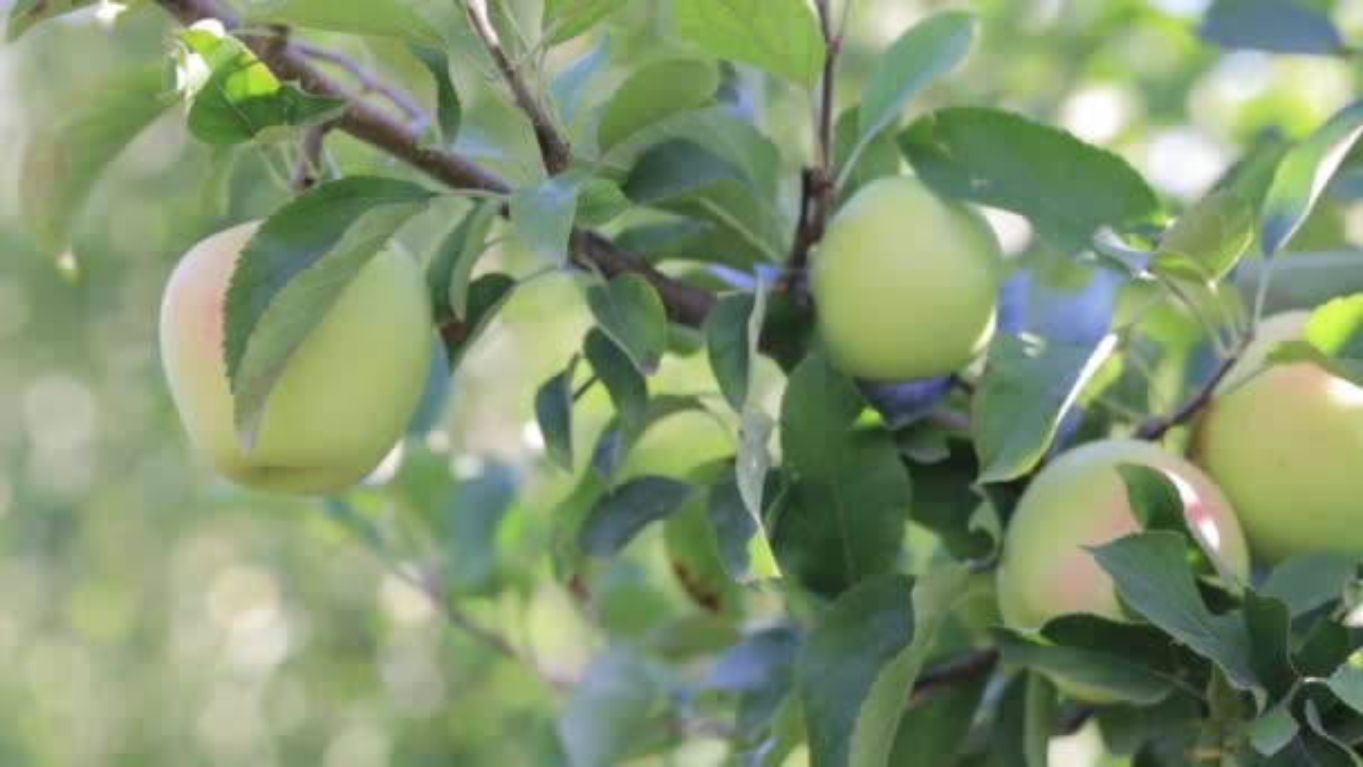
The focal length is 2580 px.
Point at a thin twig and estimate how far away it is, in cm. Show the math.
Location: (476, 626)
Edge pixels: (384, 561), (566, 689)
Apparent span = √((566 - 384)² + (689 - 561)²) = 223 px
True span ≈ 9.0 cm
Depth = focal length × true span / apparent span = 2580 × 9.0 / 223 = 104.1 cm
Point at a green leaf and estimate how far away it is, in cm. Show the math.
Location: (301, 279)
Edge pixels: (234, 420), (373, 178)
Apparent span = √((373 - 234)² + (420 - 178)²) = 279 px
True span ≈ 6.9 cm
Depth = focal length × true span / apparent span = 2580 × 6.9 / 279 = 63.8 cm
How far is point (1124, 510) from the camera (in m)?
0.661
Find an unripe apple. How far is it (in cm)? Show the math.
Location: (314, 382)
Edge pixels: (164, 364), (424, 380)
Apparent span = √((424 - 164)² + (380 - 364)²) = 260 px
True span ≈ 6.7 cm
Depth = focal length × true span / apparent span = 2580 × 6.7 / 260 = 66.5 cm
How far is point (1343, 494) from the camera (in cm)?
67.5
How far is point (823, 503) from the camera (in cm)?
70.4
